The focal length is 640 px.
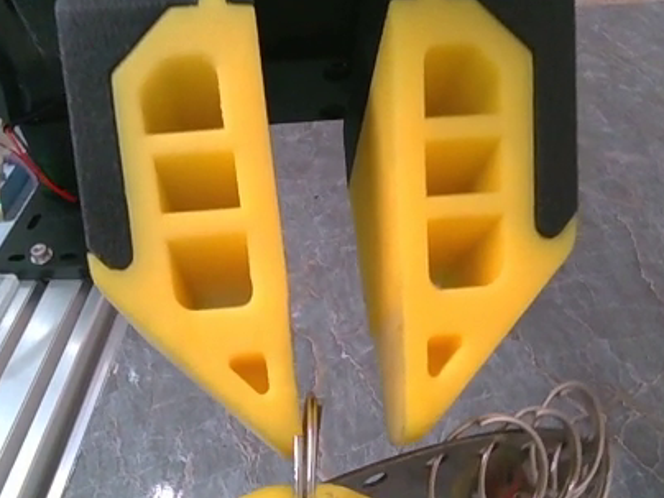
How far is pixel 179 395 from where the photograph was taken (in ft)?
1.039

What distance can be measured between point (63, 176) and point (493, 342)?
386 mm

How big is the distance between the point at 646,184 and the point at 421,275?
370mm

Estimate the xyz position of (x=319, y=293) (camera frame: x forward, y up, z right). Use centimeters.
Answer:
(36.1, -2.5, -0.7)

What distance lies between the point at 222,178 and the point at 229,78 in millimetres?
14

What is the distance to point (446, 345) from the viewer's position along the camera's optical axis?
0.093 metres

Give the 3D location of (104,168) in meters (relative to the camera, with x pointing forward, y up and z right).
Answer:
(0.085, 0.011, -0.030)

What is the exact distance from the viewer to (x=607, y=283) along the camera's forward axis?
1.144 ft

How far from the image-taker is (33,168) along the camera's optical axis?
417 millimetres

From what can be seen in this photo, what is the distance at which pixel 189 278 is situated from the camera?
9.6 cm

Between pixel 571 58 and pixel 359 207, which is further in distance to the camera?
pixel 359 207

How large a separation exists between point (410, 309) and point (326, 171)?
363mm

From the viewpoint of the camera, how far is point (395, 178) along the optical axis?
3.55 inches

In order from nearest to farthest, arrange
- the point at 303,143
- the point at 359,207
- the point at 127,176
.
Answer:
the point at 127,176 → the point at 359,207 → the point at 303,143

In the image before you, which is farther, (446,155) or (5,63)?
(5,63)

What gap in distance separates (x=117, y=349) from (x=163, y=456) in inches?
3.03

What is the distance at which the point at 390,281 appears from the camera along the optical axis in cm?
9.8

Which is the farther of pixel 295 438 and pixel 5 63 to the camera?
pixel 5 63

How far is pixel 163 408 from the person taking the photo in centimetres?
31.2

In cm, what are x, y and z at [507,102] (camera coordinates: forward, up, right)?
(9.2, 2.0, 2.4)

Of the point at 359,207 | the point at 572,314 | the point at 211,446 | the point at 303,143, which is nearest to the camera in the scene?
the point at 359,207

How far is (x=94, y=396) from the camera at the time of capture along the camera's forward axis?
321mm
